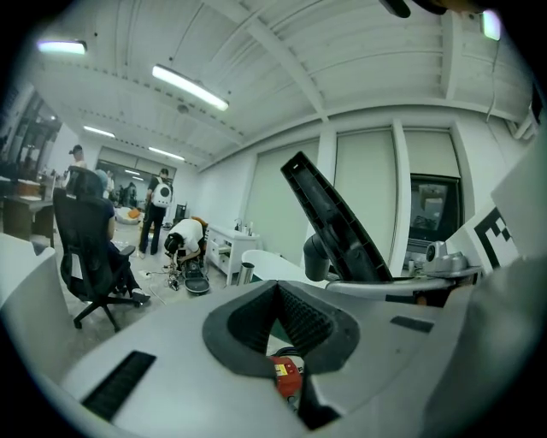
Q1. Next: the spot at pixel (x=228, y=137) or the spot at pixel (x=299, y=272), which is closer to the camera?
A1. The spot at pixel (x=299, y=272) sits closer.

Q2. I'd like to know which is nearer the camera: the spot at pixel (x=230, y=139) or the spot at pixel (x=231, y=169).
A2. The spot at pixel (x=230, y=139) is in front.

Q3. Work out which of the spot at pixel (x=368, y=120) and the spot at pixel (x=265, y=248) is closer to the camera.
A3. The spot at pixel (x=368, y=120).

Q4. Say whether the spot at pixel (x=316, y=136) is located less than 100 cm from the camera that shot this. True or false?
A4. False

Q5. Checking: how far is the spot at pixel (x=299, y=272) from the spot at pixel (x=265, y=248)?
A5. Roughly 87 cm.

